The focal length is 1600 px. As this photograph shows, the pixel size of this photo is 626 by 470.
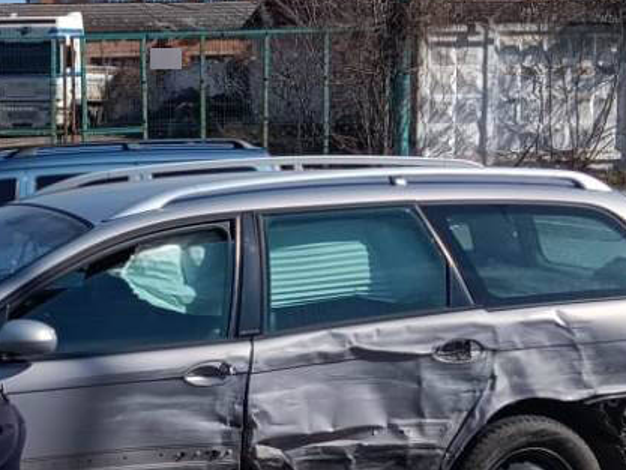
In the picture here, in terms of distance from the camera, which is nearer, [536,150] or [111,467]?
[111,467]

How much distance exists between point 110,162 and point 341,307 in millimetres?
5020

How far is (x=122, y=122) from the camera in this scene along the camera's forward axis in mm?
32603

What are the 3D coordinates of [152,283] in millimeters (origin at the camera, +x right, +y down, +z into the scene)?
(-614, 184, 6105)

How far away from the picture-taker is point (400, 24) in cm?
2298

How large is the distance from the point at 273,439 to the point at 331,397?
282 millimetres

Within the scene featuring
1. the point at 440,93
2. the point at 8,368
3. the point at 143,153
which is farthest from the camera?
the point at 440,93

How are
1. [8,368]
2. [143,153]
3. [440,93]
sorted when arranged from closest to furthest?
1. [8,368]
2. [143,153]
3. [440,93]

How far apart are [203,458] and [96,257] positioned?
854 millimetres

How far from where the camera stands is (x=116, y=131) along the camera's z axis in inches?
954

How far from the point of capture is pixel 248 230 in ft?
20.6

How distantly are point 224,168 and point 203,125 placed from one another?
52.8 ft

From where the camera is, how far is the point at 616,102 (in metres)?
26.4

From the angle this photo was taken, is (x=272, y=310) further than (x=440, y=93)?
No

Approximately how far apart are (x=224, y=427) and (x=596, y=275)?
1.87m

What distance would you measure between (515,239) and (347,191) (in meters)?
0.78

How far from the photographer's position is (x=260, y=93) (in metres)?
25.1

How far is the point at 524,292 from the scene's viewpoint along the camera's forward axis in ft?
22.0

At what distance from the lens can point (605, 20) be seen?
86.3ft

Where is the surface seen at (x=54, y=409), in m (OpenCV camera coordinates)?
(-0.93, 0.63, 5.76)

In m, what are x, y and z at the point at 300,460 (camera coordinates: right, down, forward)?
(-0.05, 0.87, 6.16)

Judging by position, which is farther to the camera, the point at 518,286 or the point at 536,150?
the point at 536,150

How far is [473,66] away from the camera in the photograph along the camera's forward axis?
25.4 metres
